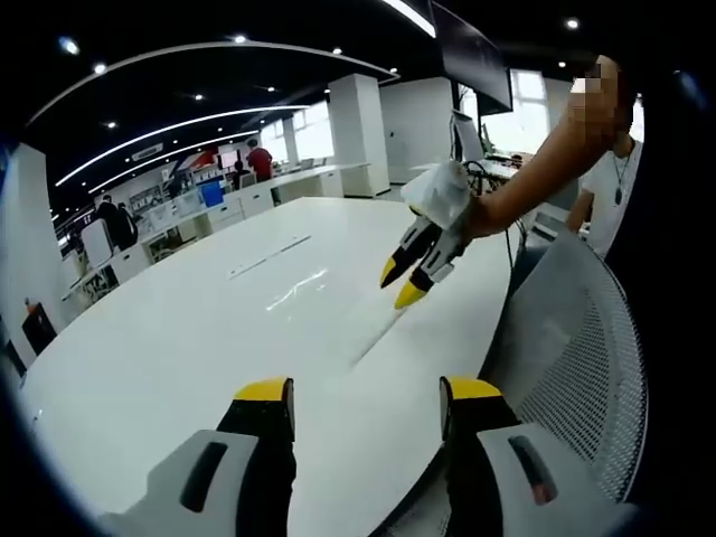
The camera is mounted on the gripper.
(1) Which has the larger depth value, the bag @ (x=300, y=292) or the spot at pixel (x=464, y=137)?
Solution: spot at pixel (x=464, y=137)
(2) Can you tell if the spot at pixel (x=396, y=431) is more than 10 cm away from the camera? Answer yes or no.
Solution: Yes.
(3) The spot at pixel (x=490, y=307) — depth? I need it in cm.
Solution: 35.0
